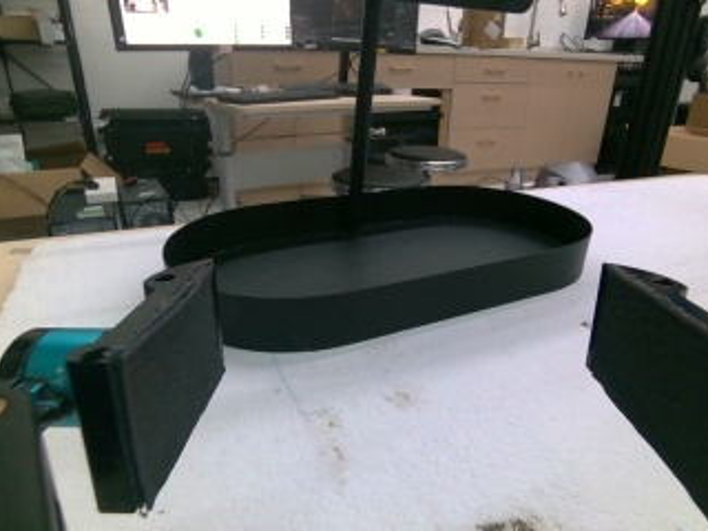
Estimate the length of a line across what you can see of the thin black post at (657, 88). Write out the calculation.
Actual span ≈ 10.3 cm
Opposite edges: (642, 84), (678, 94)
Span in the image = sqrt((678 - 642)^2 + (94 - 84)^2) = 37 px
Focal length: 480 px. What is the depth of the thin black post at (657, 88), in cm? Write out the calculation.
Distance = focal length * actual span / span in the image = 480 * 10.3 / 37 = 133.6 cm
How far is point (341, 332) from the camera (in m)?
0.247
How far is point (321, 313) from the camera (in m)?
0.238
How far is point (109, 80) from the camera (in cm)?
272.0
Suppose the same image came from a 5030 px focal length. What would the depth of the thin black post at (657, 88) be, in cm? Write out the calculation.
Distance = focal length * actual span / span in the image = 5030 * 10.3 / 37 = 1400.2 cm
